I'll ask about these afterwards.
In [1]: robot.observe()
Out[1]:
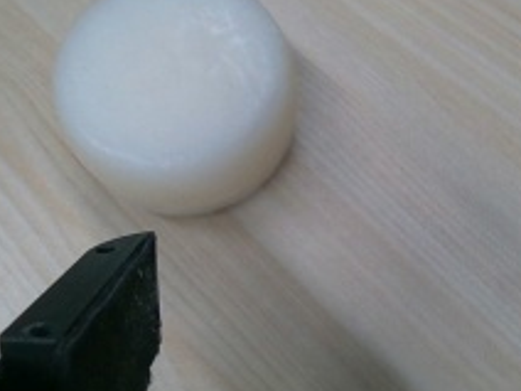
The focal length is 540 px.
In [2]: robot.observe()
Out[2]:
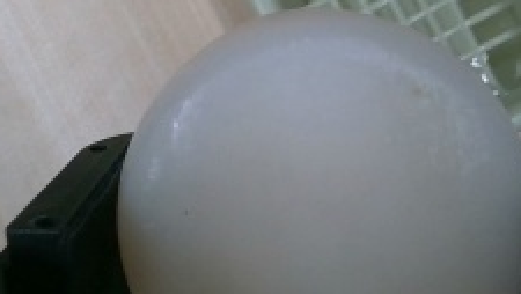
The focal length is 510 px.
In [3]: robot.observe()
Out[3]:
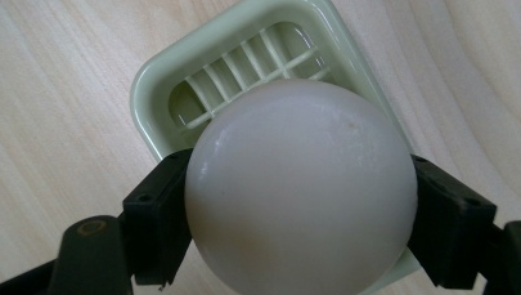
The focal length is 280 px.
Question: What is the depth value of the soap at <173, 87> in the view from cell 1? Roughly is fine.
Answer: Maybe 14 cm.

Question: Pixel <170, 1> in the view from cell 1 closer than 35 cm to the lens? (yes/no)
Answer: Yes.

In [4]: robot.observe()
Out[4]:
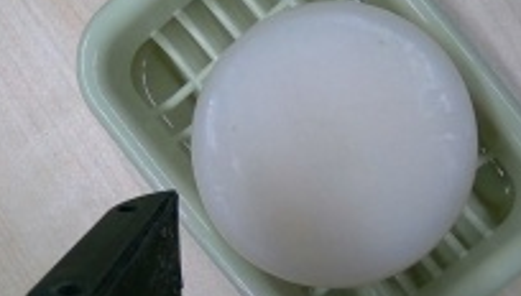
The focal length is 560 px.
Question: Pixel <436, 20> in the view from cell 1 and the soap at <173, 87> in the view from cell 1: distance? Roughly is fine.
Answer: ~10 cm

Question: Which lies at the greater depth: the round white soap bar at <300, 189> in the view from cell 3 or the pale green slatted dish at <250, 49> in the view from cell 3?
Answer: That would be the pale green slatted dish.

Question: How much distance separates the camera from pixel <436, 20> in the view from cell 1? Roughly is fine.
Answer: 18 cm, roughly.

